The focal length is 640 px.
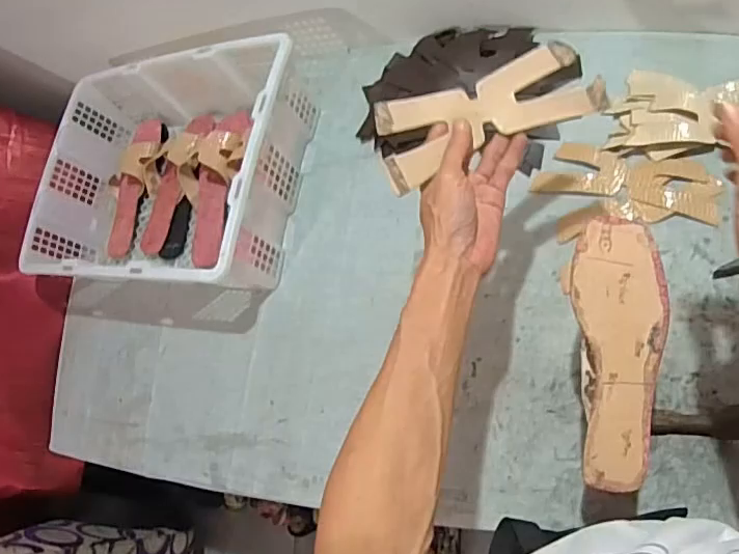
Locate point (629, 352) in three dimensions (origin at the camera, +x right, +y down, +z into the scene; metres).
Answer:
(0.218, 0.062, 0.506)

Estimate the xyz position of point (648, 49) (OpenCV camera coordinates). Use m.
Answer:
(0.362, -0.325, 0.780)

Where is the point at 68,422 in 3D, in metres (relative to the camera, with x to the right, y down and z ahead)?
(-0.540, 0.228, 1.012)

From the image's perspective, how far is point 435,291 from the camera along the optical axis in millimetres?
493

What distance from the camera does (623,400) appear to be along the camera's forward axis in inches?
19.89

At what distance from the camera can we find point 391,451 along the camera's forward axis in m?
0.426

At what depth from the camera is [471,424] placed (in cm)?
73.6

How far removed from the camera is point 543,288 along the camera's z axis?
2.463ft

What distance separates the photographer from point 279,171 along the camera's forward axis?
0.875 m

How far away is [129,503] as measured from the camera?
71.84 inches

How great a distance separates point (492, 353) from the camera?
0.749m

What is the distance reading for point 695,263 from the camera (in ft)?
2.213
